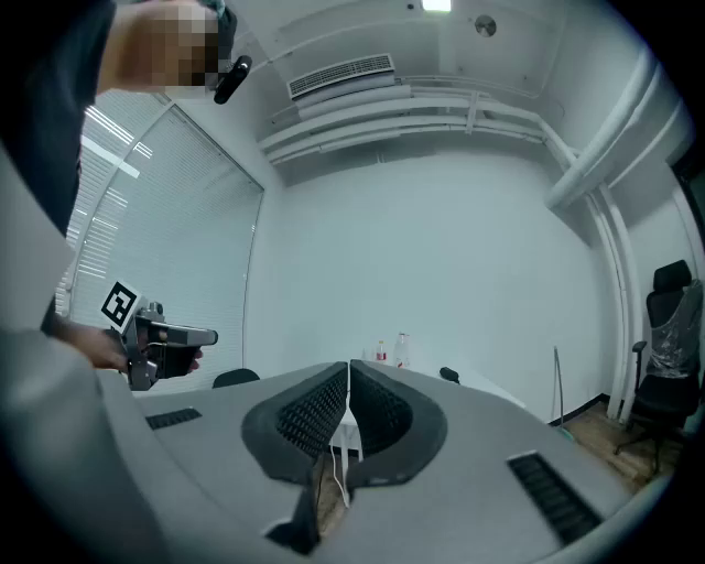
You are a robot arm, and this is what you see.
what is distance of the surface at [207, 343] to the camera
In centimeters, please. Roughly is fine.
Approximately 21 cm.
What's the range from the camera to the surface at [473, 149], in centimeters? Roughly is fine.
Approximately 127 cm.
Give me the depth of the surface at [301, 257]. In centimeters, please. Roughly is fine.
Approximately 148 cm.
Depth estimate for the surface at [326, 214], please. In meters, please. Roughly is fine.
Approximately 1.51 m.
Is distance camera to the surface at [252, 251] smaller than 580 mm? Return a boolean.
False
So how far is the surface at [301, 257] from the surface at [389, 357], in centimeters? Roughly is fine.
Approximately 112 cm.
